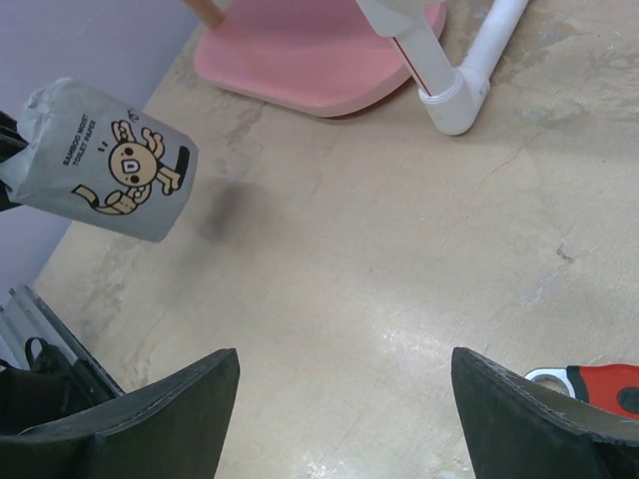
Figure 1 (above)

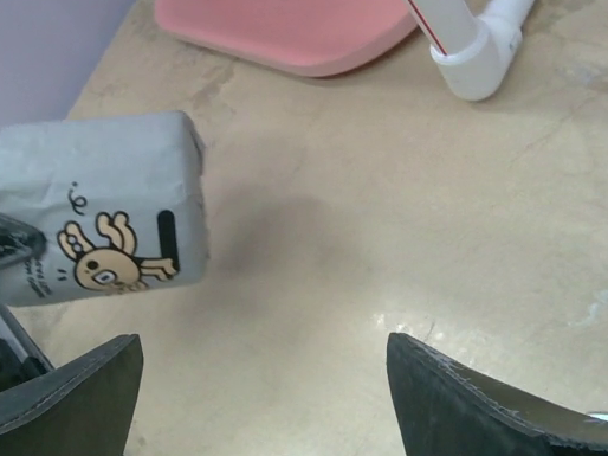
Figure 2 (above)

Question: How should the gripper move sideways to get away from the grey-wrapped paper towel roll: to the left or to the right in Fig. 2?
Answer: Right.

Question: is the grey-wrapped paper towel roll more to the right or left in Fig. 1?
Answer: Left.

